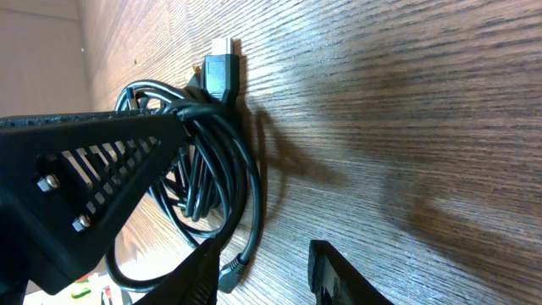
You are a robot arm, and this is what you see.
the plug at column 221, row 64 up/down offset (gripper frame) (centimeters): up by 5.1
forward gap from the jaw tips along the gripper's axis to the plug at column 221, row 64 (centimeters): 9.3
the plug at column 221, row 64 L/R of the fingertips: left
